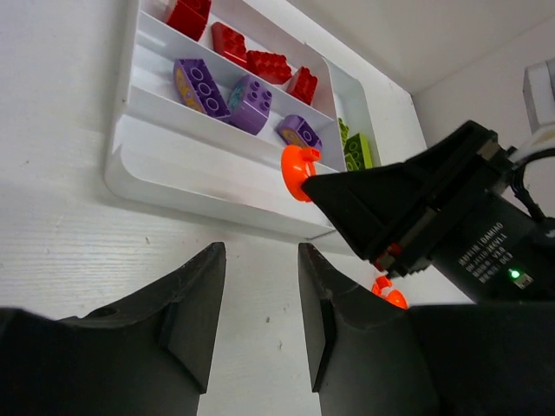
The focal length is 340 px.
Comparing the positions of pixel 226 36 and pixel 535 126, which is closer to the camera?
pixel 535 126

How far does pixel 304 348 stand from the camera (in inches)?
13.04

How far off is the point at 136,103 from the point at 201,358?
23.2 centimetres

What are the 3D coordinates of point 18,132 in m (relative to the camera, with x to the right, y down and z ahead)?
(-0.172, -0.053, 0.221)

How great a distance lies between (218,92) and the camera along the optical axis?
326 millimetres

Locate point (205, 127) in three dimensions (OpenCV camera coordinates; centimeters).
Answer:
(-6.7, -7.7, 30.8)

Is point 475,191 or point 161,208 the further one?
point 161,208

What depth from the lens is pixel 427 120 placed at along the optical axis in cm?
85.9

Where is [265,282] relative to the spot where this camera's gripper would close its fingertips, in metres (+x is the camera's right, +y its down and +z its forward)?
(-0.007, 0.050, 0.175)

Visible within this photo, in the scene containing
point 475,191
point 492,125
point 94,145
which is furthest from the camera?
point 492,125

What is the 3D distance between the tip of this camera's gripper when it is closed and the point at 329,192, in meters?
0.11

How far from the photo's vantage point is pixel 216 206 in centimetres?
28.3

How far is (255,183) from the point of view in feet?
1.17

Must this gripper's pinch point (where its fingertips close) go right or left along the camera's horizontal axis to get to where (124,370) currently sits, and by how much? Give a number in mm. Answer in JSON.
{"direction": "left", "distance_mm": 20}

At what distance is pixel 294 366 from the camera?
31.5 cm

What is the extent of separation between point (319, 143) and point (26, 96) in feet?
0.96

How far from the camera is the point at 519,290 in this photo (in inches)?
6.58

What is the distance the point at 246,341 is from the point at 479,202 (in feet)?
0.68

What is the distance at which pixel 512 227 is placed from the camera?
176 millimetres

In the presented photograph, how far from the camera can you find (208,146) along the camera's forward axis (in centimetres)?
32.7

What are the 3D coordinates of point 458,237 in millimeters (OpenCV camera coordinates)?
(99, 14, 186)

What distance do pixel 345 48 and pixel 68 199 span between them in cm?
59.4

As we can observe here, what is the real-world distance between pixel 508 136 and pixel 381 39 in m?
0.34

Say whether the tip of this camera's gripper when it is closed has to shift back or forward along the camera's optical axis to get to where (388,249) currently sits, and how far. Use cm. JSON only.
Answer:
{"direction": "forward", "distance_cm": 5.6}

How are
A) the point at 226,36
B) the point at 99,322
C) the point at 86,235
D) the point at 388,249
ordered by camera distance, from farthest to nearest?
the point at 226,36 > the point at 86,235 > the point at 388,249 > the point at 99,322

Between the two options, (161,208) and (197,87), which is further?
(197,87)

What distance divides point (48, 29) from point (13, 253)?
0.18m
